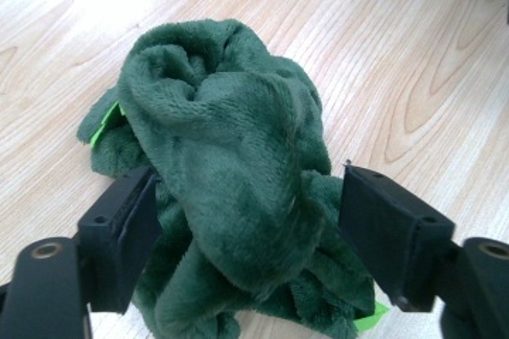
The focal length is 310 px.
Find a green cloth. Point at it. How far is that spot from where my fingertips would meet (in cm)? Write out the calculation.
Where the fingertips would meet: at (242, 190), depth ≈ 11.4 cm
Green cloth: at (219, 102), depth ≈ 11.1 cm
Forward = object depth − fingertip depth = 11.1 − 11.4 = -0.3 cm
Right of the fingertips ≈ -0.8 cm
Down from the fingertips ≈ -3.2 cm
Straight-line distance = √(forward² + right² + down²) = √((-0.3)² + (-0.8)² + (-3.2)²) = 3.3 cm
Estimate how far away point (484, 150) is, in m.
0.207
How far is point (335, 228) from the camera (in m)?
0.105
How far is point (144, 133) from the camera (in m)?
0.134
